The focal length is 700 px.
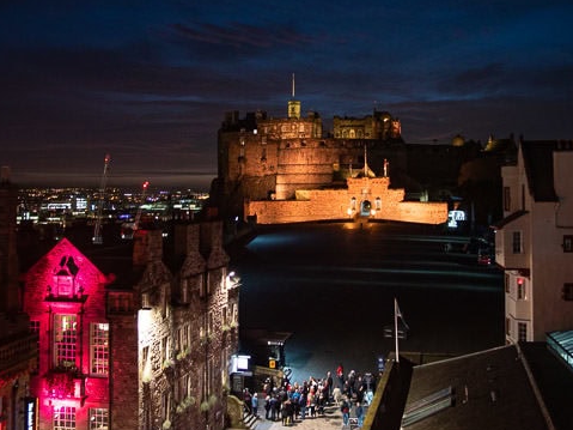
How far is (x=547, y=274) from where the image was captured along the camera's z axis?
34616mm

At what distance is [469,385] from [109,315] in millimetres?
14152

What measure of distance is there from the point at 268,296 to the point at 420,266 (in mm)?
14737

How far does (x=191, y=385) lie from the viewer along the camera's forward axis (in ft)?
106

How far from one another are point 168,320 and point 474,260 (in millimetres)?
39021

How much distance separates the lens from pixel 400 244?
71.2 metres

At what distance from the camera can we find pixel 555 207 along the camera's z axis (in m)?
34.5

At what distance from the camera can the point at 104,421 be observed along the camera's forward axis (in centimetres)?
2742

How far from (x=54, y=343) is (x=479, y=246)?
47187mm

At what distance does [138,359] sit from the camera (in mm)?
26909

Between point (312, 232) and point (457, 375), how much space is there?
1959 inches

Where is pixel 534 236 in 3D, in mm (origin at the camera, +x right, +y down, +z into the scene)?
(12397, 1077, 34660)

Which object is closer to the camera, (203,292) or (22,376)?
(22,376)

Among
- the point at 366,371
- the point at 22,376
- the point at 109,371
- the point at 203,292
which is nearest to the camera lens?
the point at 22,376

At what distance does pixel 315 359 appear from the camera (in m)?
43.4

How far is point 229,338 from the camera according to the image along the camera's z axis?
37.8 metres

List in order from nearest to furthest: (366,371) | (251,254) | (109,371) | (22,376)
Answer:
(22,376), (109,371), (366,371), (251,254)

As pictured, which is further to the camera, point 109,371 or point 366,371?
point 366,371

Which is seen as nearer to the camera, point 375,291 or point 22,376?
point 22,376

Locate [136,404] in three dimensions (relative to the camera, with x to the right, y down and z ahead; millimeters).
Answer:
(-5542, 7009, 26901)

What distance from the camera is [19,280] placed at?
27.0 metres

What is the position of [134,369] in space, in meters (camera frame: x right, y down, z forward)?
(-5.65, 5.74, 26.91)

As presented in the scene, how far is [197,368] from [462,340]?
690 inches
